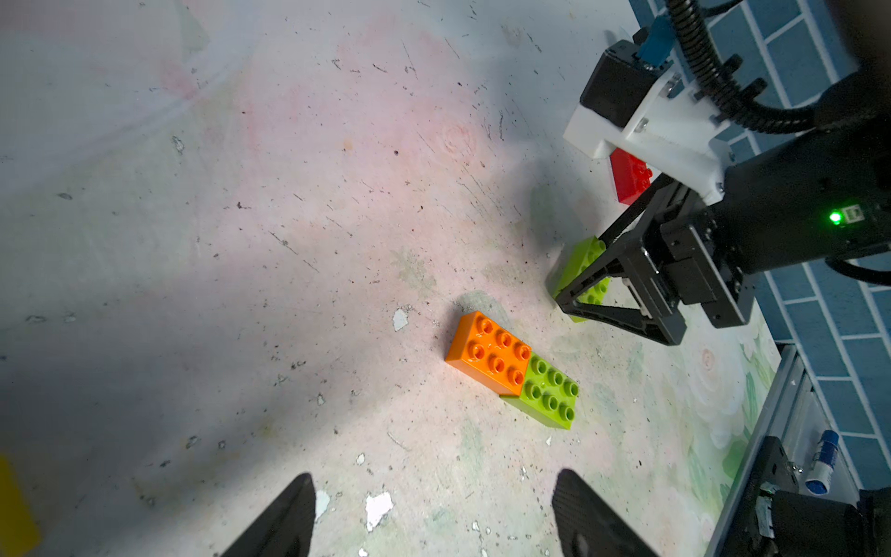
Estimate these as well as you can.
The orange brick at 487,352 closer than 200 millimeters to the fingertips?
yes
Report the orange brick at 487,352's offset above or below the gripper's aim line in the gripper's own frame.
Move 2.4 centimeters down.
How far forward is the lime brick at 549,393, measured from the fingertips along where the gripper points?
Roughly 9.5 centimeters ahead of the tips.
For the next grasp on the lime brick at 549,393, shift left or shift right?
Looks like right.
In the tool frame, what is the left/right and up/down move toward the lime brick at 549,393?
The gripper should go 7.5 centimeters right and 5.8 centimeters down.
